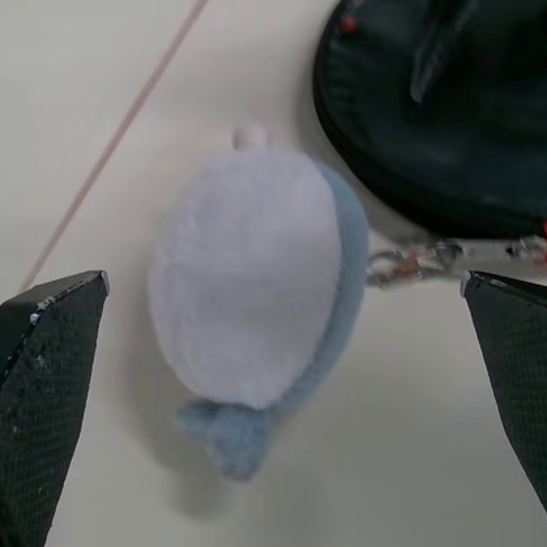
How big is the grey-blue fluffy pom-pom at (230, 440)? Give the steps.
Actual span ≈ 2.4 cm
Opposite edges: (187, 432), (268, 448)
Apparent span = √((268 − 187)² + (448 − 432)²) = 83 px
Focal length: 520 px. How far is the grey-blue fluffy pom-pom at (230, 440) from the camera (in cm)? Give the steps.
Distance = focal length × actual span ÷ apparent span = 520 × 2.4 ÷ 83 = 15.0 cm
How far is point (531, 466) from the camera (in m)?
0.078
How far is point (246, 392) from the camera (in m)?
0.138
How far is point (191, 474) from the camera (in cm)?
14.8
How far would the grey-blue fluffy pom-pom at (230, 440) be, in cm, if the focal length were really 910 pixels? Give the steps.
Distance = focal length × actual span ÷ apparent span = 910 × 2.4 ÷ 83 = 26.3 cm
